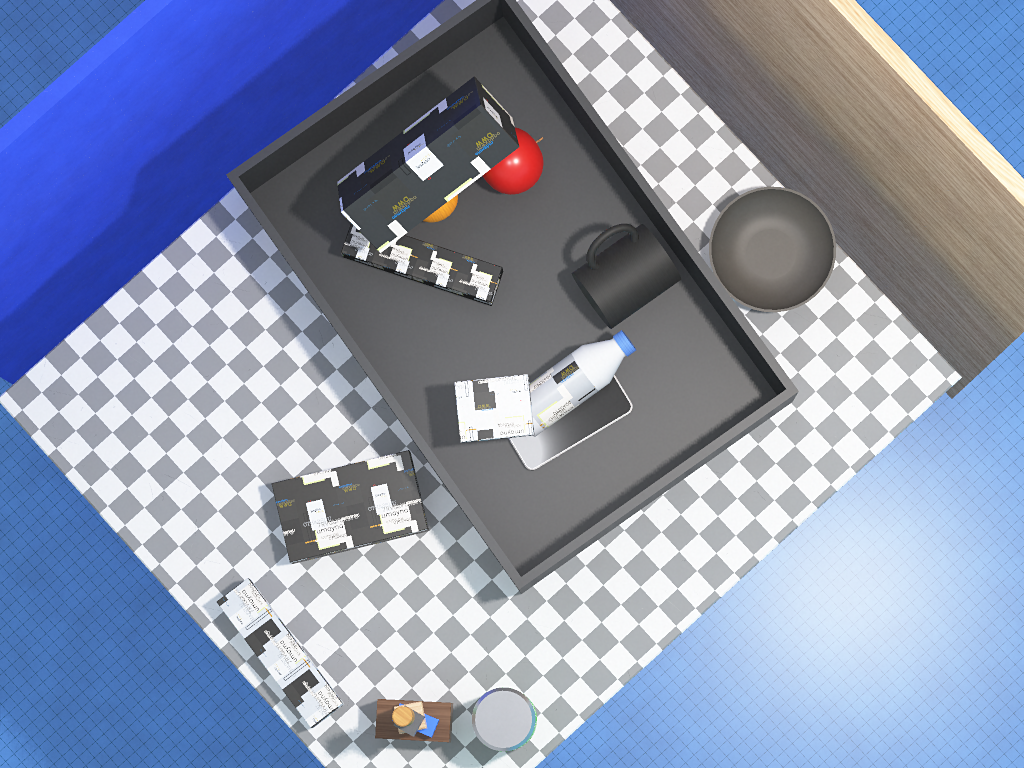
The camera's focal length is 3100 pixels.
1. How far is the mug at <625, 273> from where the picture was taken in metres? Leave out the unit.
3.68
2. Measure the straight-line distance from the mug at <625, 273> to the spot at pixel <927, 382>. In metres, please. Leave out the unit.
0.39
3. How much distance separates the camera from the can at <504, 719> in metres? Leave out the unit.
3.60
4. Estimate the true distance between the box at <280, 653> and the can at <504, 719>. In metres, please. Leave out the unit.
0.29
